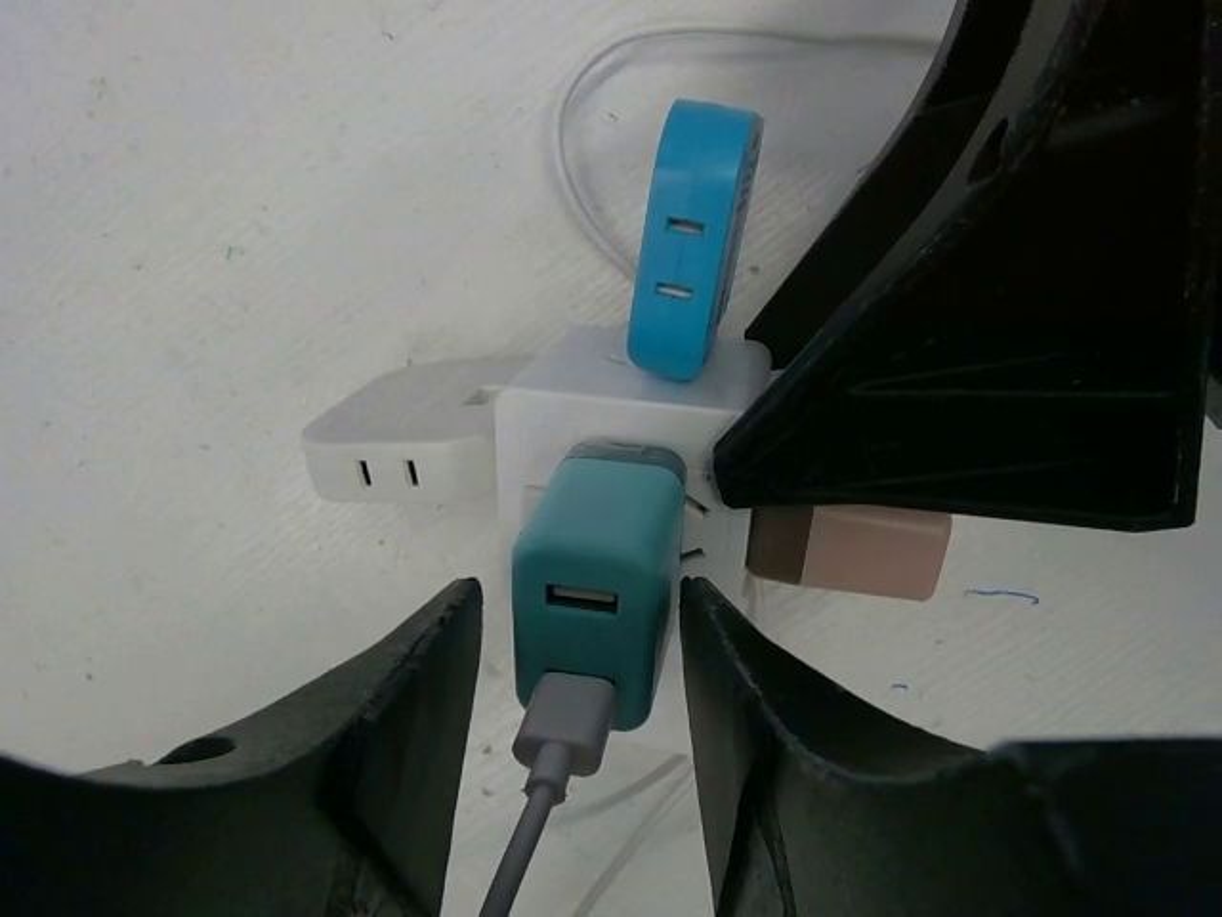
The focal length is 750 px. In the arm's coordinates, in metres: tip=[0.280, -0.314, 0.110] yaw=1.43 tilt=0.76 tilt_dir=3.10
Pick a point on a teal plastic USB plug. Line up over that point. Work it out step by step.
Teal plastic USB plug: pixel (596, 553)
Spot straight below the gripper: (582, 587)
Error right in the image ≈ 0.005 m
Error up in the image ≈ 0.013 m
Image right, in the arm's axes = (cos(yaw), sin(yaw)) = (cos(1.43), sin(1.43)) = (0.140, 0.990)
Image up, in the arm's axes = (-sin(yaw), cos(yaw)) = (-0.990, 0.140)
Move = error right × image right + error up × image up = 0.005 × (0.140, 0.990) + 0.013 × (-0.990, 0.140) = (-0.012, 0.007) m
Target = tip + move = (0.280, -0.314) + (-0.012, 0.007) = (0.268, -0.307) m
Length of the move = √((-0.012)² + 0.007²) = 0.014 m
Lined up before moving (within 0.02 m)? 0.014 < 0.02, so yes
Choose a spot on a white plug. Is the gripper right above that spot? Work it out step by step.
White plug: pixel (405, 440)
Spot straight below the gripper: (582, 587)
Error right in the image ≈ -0.045 m
Error up in the image ≈ 0.028 m
Image right, in the arm's axes = (cos(yaw), sin(yaw)) = (cos(1.43), sin(1.43)) = (0.140, 0.990)
Image up, in the arm's axes = (-sin(yaw), cos(yaw)) = (-0.990, 0.140)
Move = error right × image right + error up × image up = -0.045 × (0.140, 0.990) + 0.028 × (-0.990, 0.140) = (-0.034, -0.041) m
Target = tip + move = (0.280, -0.314) + (-0.034, -0.041) = (0.246, -0.355) m
Length of the move = √((-0.034)² + (-0.041)²) = 0.053 m
Lined up (within 0.02 m)? 0.053 ≥ 0.02, so no
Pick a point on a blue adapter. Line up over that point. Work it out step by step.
Blue adapter: pixel (707, 161)
Spot straight below the gripper: (582, 587)
Error right in the image ≈ 0.024 m
Error up in the image ≈ 0.082 m
Image right, in the arm's axes = (cos(yaw), sin(yaw)) = (cos(1.43), sin(1.43)) = (0.140, 0.990)
Image up, in the arm's axes = (-sin(yaw), cos(yaw)) = (-0.990, 0.140)
Move = error right × image right + error up × image up = 0.024 × (0.140, 0.990) + 0.082 × (-0.990, 0.140) = (-0.078, 0.035) m
Target = tip + move = (0.280, -0.314) + (-0.078, 0.035) = (0.202, -0.279) m
Length of the move = √((-0.078)² + 0.035²) = 0.085 m
Lined up before moving (within 0.02 m)? 0.085 ≥ 0.02, so no
